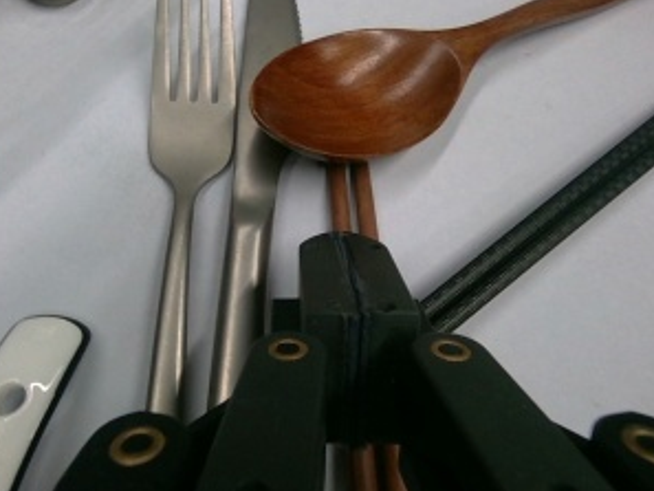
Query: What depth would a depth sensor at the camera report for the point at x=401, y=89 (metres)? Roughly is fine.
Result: 0.13 meters
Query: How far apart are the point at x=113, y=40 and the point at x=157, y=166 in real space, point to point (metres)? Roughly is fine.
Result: 0.05 meters
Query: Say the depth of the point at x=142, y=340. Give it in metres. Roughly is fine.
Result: 0.11 meters
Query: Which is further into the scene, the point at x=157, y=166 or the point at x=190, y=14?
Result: the point at x=190, y=14
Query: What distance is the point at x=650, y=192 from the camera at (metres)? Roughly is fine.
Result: 0.15 meters
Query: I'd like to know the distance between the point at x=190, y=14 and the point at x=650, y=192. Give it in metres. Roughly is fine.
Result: 0.15 meters
